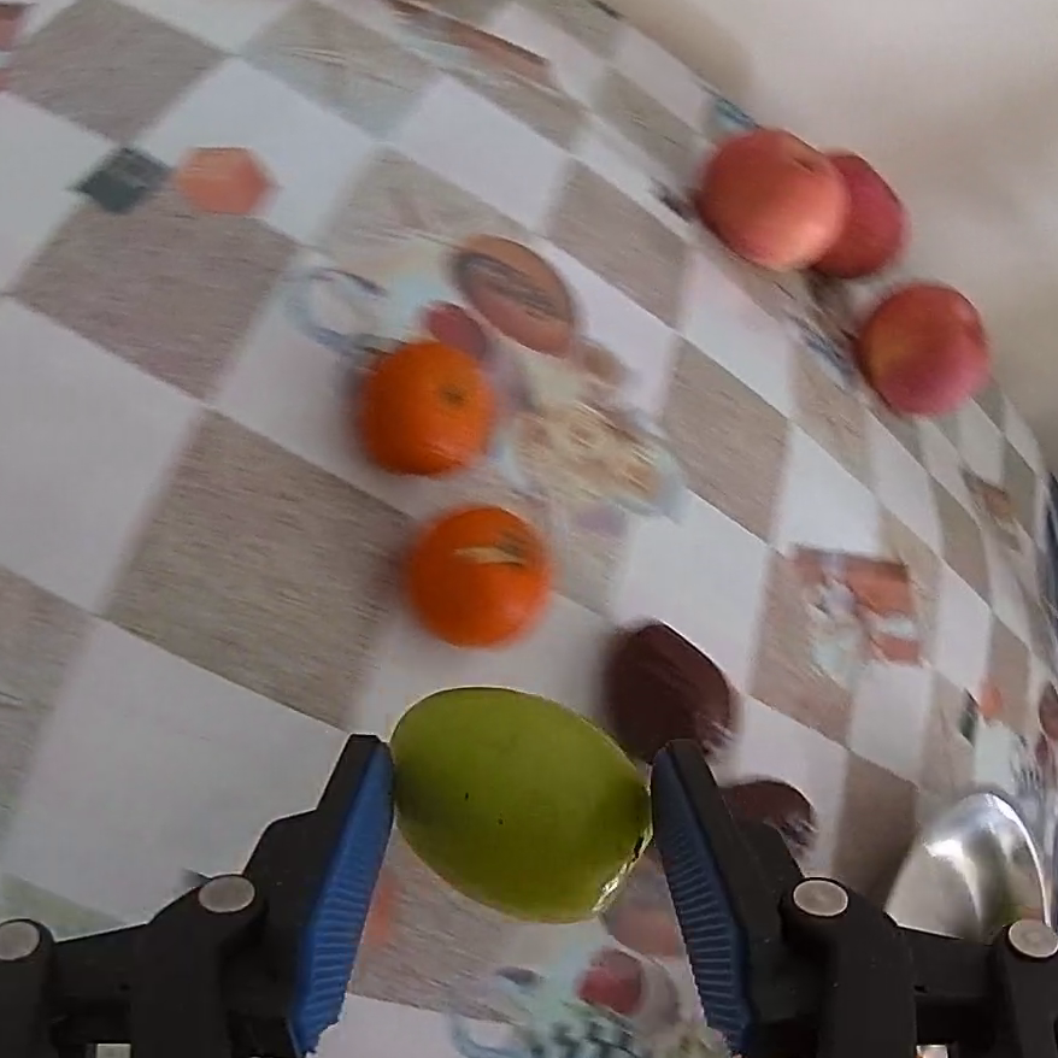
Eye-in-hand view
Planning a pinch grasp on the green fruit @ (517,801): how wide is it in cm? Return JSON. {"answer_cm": 4.3}
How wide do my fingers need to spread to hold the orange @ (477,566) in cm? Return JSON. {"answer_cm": 3.5}
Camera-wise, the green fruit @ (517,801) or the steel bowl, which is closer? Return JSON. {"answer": "green fruit"}
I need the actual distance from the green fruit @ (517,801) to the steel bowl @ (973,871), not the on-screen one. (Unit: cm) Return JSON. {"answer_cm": 34.0}
